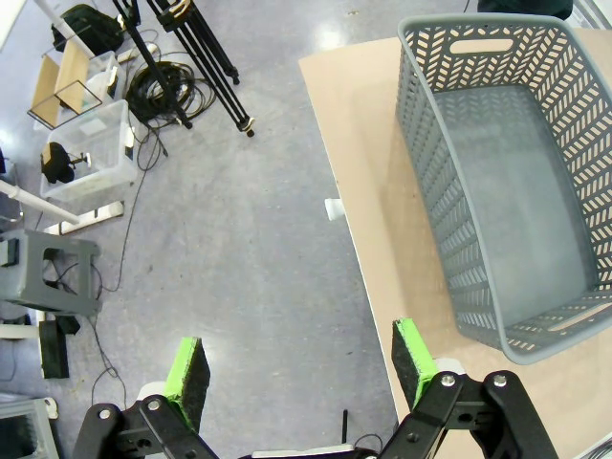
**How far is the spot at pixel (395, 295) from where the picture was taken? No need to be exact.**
Roughly 34 cm

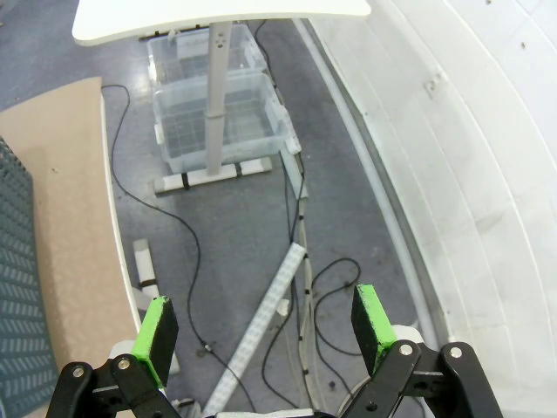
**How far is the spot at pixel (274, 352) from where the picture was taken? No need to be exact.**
Roughly 112 cm

